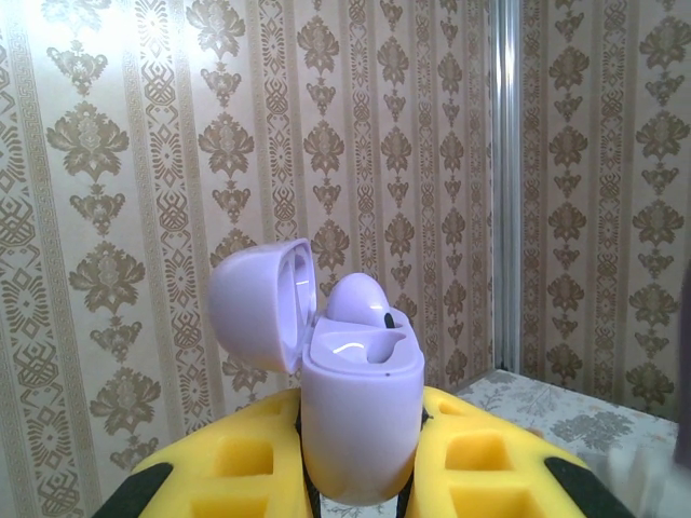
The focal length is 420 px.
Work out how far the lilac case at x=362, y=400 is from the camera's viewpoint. 0.061 metres
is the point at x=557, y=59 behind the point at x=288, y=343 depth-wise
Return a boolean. true
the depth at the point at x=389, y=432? 0.062 metres
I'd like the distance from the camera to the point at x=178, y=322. 0.478 metres
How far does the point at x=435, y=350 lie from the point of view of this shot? 0.772 metres
